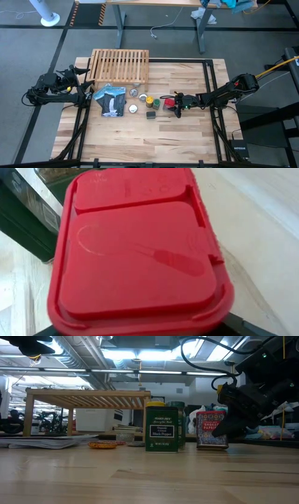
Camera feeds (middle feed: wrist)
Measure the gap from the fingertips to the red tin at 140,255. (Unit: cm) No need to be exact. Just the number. 6
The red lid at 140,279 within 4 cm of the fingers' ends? Nope
